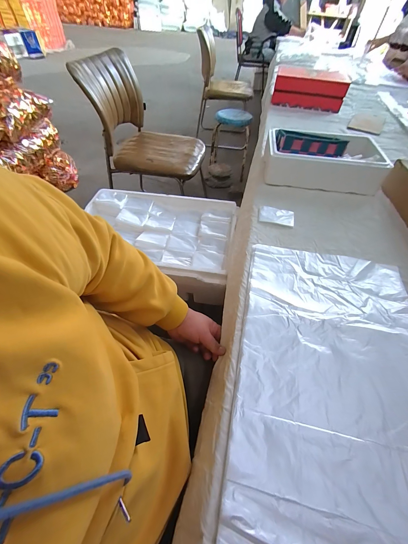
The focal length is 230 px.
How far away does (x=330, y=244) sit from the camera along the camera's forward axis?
21.10 inches

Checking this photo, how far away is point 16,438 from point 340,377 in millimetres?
392

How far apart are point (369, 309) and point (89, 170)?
1932 mm

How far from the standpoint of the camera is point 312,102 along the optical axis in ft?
3.669

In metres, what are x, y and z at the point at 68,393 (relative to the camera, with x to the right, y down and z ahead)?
(-0.098, 0.089, 0.158)

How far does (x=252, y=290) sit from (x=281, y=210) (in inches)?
11.17

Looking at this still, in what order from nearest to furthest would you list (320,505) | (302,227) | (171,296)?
(320,505)
(171,296)
(302,227)

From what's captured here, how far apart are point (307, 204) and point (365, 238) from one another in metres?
0.170

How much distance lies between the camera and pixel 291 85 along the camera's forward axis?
1.103m

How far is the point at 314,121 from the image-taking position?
1.071 metres

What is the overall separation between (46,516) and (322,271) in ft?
1.690

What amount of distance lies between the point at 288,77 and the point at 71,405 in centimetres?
141.9

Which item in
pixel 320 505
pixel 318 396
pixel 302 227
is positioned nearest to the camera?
pixel 320 505

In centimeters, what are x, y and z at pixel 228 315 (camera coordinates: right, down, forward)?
(5.1, 9.3, 46.6)

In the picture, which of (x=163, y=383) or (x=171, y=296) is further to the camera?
(x=171, y=296)

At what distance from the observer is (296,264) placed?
491 mm

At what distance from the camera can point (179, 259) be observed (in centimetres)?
60.9

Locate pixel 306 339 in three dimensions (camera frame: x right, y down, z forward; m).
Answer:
(0.174, 0.116, 0.382)

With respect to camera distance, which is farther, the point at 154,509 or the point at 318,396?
the point at 318,396

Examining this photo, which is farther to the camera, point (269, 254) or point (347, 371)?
point (269, 254)

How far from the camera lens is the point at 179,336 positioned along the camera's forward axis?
447mm

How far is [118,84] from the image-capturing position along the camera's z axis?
1.201 m

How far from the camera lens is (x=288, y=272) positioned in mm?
479
